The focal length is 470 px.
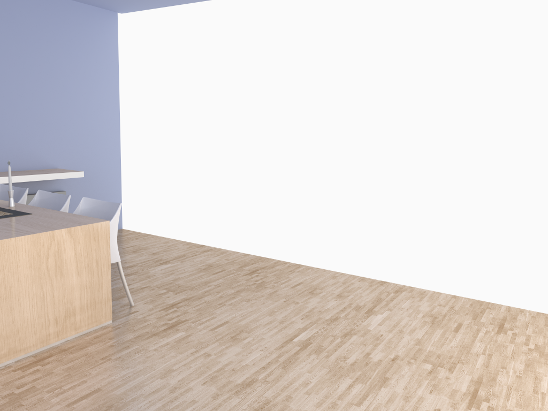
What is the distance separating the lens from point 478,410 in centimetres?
236

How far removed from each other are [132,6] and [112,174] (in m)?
2.01

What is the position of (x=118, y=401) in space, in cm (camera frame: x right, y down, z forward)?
(-77, 97, 235)

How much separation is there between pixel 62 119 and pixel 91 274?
115 inches

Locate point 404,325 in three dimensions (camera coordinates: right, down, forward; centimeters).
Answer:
(93, 85, 338)

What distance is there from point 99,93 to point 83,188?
1154mm

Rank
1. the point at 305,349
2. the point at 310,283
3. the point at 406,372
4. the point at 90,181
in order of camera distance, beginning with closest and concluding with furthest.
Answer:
the point at 406,372 → the point at 305,349 → the point at 310,283 → the point at 90,181

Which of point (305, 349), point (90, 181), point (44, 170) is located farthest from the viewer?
point (90, 181)

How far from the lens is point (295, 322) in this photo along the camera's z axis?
3.36m

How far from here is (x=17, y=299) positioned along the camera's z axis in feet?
8.80

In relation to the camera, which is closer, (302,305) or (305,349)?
(305,349)

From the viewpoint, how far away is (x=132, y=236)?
5.83 m

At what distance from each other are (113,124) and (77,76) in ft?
2.35

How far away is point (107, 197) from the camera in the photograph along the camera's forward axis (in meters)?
5.97

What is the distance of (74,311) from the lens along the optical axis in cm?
301

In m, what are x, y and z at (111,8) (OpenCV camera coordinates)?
(-1.91, -2.32, 5.59)

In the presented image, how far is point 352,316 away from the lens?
3.51 metres

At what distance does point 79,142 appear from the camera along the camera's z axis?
555 cm

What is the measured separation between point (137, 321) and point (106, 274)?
403mm

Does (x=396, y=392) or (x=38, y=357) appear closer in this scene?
(x=396, y=392)

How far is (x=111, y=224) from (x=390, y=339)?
208cm

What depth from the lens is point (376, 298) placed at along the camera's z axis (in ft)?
12.8

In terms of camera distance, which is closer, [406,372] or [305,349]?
[406,372]
